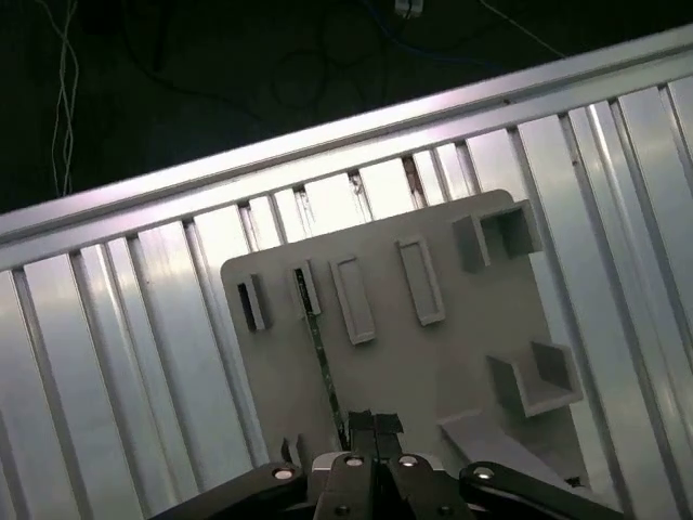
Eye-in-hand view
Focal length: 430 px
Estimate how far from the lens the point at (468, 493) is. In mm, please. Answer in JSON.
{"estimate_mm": 109}

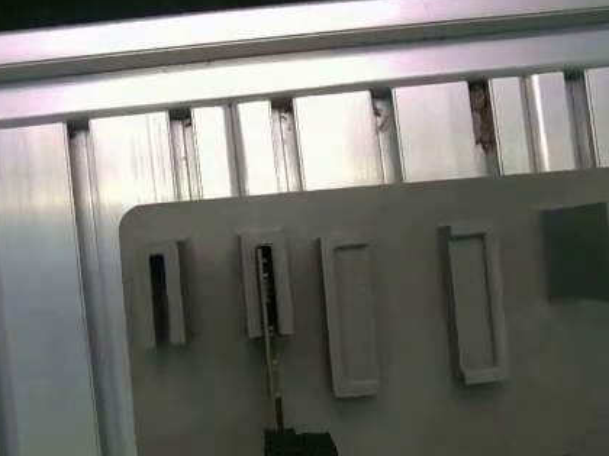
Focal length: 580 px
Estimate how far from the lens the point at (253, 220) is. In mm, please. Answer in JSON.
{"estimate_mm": 215}

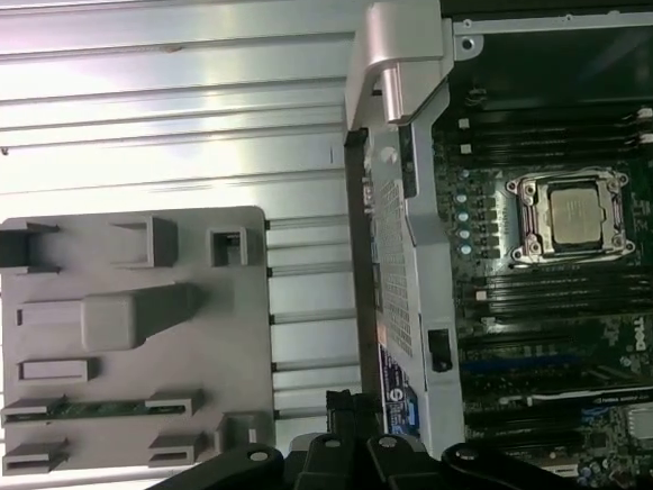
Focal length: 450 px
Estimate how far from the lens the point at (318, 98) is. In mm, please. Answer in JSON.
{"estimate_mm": 380}

